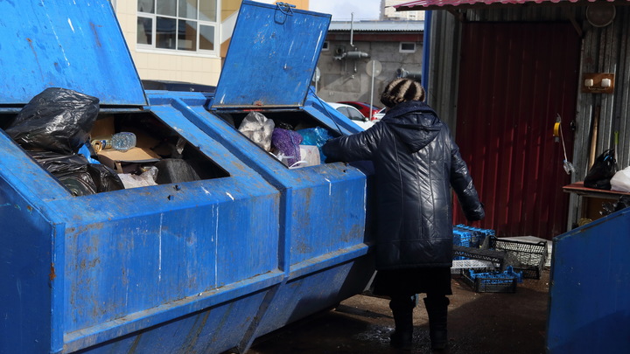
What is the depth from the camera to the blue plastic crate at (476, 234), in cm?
632.4
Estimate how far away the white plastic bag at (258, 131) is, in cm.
435.2
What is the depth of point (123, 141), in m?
3.875
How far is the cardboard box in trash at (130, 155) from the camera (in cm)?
388.3
